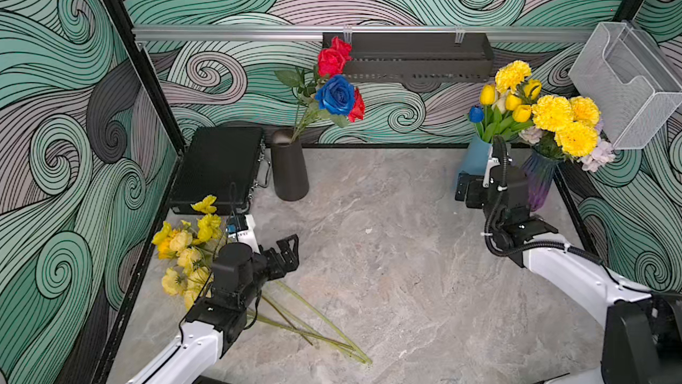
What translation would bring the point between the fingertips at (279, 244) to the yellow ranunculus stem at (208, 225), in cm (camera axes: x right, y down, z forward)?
-19.7, -2.9, 10.4
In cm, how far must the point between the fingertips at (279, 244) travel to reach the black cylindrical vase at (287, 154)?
24.2
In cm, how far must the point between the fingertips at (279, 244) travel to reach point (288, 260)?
10.0
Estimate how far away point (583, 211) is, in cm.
112.5
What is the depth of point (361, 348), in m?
0.845
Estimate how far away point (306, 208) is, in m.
1.094
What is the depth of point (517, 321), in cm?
88.5
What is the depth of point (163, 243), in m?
0.938
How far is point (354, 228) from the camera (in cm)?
104.3
